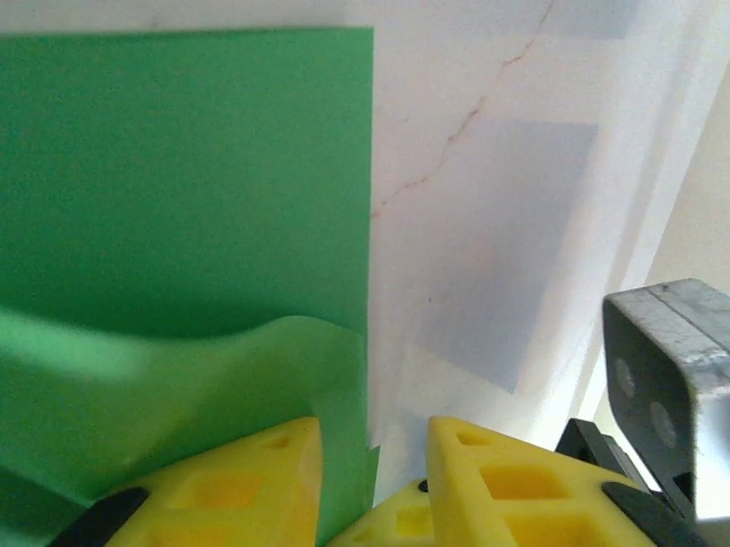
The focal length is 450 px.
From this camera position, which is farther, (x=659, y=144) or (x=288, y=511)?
(x=659, y=144)

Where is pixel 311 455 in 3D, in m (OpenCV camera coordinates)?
(-0.010, 0.034, 0.083)

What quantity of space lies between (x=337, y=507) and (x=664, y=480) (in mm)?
81

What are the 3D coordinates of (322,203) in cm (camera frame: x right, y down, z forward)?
(-0.8, -1.3, 8.2)

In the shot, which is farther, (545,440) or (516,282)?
(545,440)

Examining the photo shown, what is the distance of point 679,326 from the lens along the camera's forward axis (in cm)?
9.5

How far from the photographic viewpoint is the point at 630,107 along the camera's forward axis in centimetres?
22.6

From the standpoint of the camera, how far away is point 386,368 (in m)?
0.121

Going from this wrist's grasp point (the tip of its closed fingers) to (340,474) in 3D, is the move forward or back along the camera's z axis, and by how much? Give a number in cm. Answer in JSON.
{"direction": "forward", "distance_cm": 2.0}

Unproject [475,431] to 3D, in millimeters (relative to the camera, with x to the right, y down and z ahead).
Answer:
(20, 29, 82)

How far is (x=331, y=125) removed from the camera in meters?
0.078

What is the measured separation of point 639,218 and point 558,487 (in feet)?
1.174

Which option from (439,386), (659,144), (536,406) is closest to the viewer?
(439,386)

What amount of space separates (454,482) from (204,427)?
41mm

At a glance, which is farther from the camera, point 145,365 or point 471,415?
point 471,415

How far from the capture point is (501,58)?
11.5 cm

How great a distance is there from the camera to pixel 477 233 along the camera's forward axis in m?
0.137

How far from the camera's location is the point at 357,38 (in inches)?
2.99

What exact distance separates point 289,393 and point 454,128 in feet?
0.237

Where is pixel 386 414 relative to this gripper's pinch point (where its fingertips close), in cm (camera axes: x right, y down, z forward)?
(0.4, 0.6, 3.6)

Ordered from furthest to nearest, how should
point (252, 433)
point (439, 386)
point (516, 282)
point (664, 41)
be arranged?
point (664, 41), point (516, 282), point (439, 386), point (252, 433)

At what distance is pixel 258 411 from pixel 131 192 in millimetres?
45

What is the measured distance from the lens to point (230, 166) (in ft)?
0.214

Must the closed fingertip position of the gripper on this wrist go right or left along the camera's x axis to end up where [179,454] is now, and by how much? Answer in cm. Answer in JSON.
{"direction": "left", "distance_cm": 3.1}

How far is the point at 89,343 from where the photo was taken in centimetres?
5.7

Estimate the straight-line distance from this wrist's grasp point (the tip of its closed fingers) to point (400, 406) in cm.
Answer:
4.3
